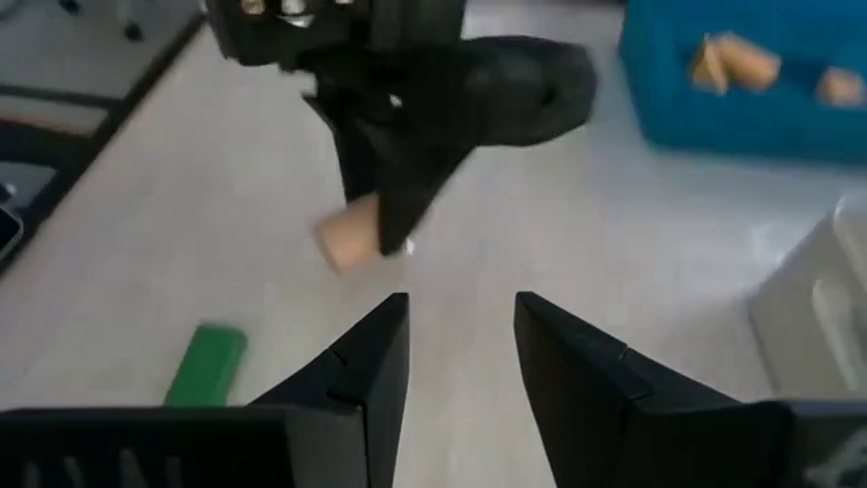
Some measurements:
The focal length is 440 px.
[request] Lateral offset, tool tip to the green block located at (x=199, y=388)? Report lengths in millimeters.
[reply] left by 122 millimeters
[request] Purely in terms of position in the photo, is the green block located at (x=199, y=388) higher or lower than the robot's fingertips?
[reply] lower
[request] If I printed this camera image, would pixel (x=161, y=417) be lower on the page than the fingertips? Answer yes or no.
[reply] yes
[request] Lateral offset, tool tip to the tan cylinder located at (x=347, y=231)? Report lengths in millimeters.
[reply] left by 51 millimeters
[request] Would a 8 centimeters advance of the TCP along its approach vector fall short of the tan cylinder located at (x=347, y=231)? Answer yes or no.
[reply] yes
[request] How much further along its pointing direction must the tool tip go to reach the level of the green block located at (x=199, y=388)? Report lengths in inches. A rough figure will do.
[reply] approximately 3 inches
